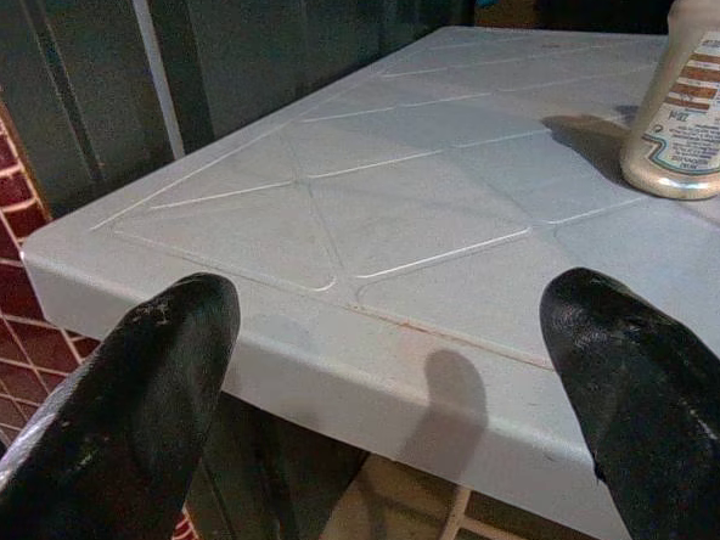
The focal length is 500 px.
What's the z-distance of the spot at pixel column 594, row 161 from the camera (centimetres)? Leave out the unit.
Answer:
32.1
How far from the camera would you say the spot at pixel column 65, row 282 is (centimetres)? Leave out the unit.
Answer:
22.9
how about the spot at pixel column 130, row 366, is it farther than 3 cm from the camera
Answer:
Yes.
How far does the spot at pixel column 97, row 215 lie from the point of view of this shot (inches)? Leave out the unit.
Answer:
10.5
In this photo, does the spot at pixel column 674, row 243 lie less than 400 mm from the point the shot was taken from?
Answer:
Yes.
